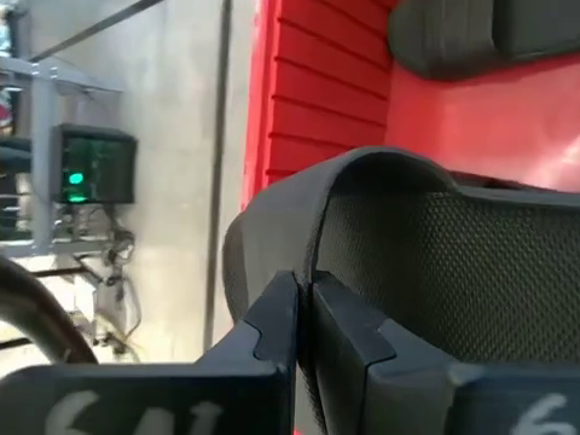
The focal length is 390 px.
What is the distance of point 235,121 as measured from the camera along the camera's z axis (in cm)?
191.9

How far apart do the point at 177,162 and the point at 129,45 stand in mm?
1036

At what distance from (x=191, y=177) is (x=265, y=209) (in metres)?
2.128

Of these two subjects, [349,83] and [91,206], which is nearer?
[349,83]

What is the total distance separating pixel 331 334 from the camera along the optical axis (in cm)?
7.7

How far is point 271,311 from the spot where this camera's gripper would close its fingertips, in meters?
0.033

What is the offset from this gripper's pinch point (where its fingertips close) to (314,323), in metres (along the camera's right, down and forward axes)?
(0.001, 0.004, -0.020)

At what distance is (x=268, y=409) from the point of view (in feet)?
0.115

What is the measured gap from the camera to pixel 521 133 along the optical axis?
1.248 ft

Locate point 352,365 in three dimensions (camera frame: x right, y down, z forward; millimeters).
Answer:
(10, 25, 66)

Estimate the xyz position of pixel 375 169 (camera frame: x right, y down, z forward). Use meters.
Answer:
(0.027, -0.015, 0.126)

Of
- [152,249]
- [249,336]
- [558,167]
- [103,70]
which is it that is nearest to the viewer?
[249,336]

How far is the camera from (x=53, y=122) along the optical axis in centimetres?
249.0

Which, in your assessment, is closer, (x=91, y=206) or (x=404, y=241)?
(x=404, y=241)

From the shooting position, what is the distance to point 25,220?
248.2cm

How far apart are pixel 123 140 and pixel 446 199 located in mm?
2794

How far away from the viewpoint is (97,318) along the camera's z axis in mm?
2935

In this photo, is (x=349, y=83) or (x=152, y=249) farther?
(x=152, y=249)

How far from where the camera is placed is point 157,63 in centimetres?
240.2

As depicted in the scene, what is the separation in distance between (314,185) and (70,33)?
4.133 meters

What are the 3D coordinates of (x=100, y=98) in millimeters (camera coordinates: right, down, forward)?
(-1414, -890, 2850)

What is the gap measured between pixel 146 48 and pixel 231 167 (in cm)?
117.1

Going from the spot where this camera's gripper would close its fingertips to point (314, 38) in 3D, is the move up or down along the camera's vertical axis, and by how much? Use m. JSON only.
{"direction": "up", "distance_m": 0.184}

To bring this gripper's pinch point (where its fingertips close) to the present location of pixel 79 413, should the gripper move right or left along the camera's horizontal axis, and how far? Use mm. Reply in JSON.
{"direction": "left", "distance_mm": 24}

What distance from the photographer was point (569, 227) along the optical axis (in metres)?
0.108

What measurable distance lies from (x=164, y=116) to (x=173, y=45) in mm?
413

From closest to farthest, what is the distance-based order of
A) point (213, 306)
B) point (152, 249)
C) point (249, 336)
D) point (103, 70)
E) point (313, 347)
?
point (249, 336) < point (313, 347) < point (213, 306) < point (152, 249) < point (103, 70)
